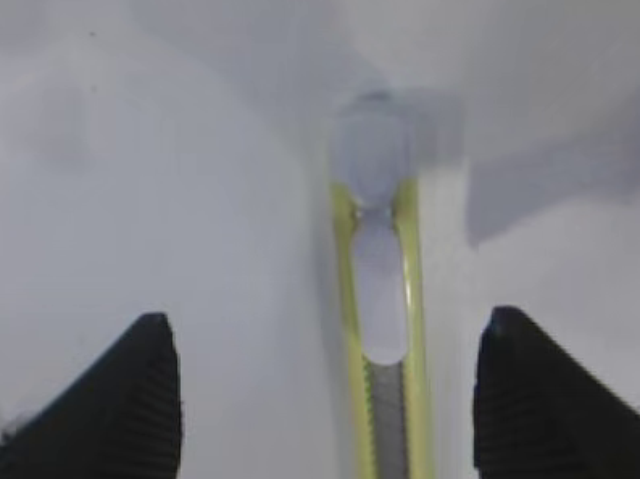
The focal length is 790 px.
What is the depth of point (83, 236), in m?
0.156
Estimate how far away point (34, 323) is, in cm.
16.3
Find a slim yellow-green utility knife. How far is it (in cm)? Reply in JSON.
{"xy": [374, 158], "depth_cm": 13.5}
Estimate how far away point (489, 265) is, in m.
0.151
